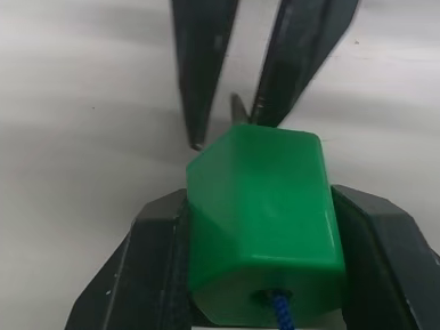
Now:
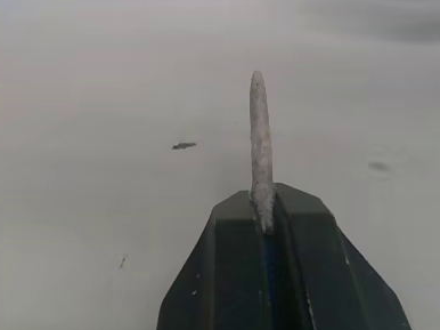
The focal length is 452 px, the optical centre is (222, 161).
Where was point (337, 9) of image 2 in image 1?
hidden
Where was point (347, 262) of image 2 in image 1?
on the gripper
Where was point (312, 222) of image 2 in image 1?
on the gripper
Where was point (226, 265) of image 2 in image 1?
on the gripper
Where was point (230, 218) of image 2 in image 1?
on the gripper
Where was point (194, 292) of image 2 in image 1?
on the gripper
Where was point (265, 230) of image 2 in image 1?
on the gripper
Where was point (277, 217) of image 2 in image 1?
on the gripper
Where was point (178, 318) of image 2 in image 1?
on the gripper
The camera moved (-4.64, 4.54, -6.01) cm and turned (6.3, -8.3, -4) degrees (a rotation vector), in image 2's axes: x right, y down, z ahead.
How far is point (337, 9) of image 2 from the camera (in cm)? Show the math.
Same point in image 1: hidden, so can't triangulate
Depth by eye ≈ 22.0 cm
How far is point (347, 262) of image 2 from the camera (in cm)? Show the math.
Same point in image 1: it moves with the camera, so can't triangulate
Depth by eye ≈ 6.8 cm
